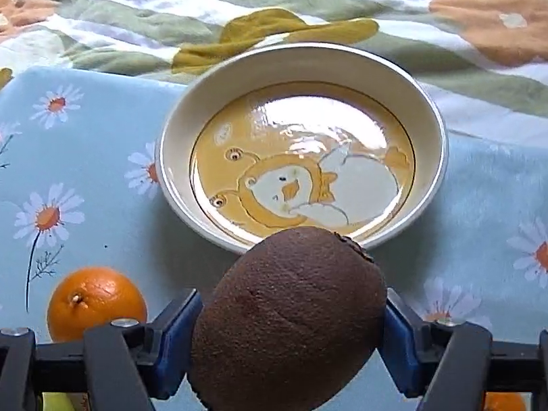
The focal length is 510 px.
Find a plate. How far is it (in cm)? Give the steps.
Location: (319, 134)
Endpoints: (156, 151), (446, 142)
Size in the image = √((446 - 156)² + (151 - 142)²) = 290 px
Real size ≈ 19.7 cm
Distance = focal length × real size / size in the image = 510 × 19.7 / 290 = 34.6 cm
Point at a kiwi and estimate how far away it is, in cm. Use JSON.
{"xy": [290, 324], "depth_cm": 11.3}
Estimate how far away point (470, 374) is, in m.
0.076
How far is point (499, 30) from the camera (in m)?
0.738
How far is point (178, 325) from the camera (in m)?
0.111
